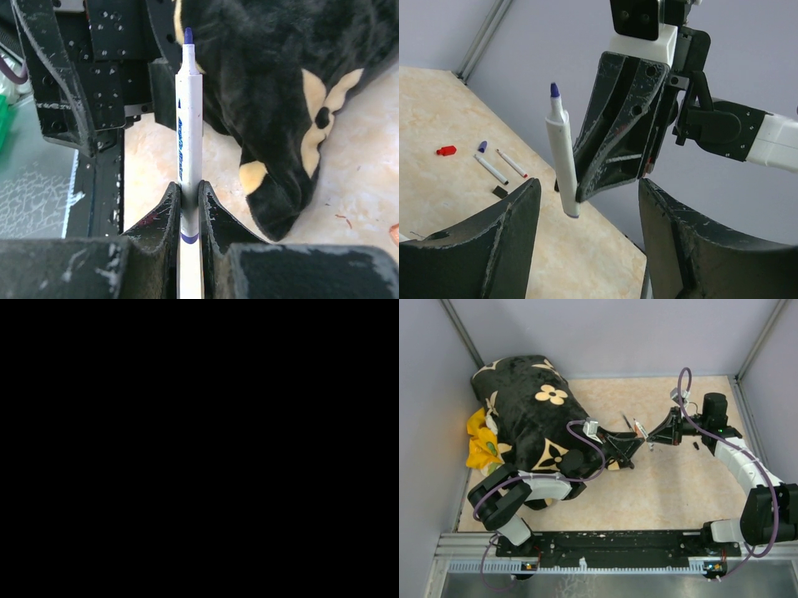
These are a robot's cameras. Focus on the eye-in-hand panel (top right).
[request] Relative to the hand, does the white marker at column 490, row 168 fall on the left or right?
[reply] left
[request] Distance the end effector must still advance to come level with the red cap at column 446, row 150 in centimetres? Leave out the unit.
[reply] 21.9
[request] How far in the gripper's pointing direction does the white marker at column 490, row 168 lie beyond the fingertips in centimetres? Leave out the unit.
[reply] 22.4
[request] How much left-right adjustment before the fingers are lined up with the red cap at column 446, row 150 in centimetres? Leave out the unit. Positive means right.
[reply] -24.9
